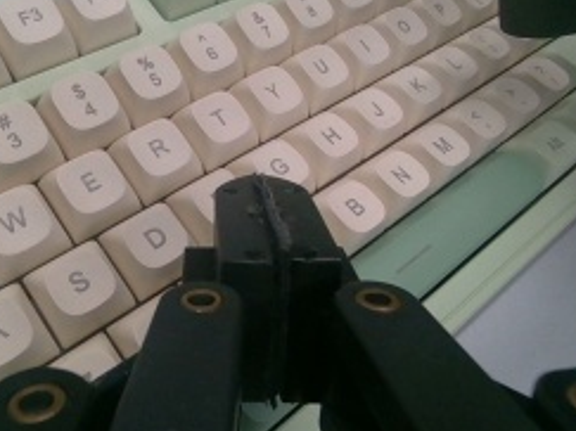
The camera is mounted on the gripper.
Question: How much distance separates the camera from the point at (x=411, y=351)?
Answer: I'd estimate 65mm.

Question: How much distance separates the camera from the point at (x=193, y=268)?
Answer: I'd estimate 87mm.

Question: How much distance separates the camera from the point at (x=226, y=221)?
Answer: I'd estimate 84mm.

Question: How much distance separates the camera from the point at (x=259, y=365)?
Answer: I'd estimate 78mm.

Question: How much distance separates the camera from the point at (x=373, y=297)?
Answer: I'd estimate 77mm.

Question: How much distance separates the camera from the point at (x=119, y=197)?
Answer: I'd estimate 112mm.

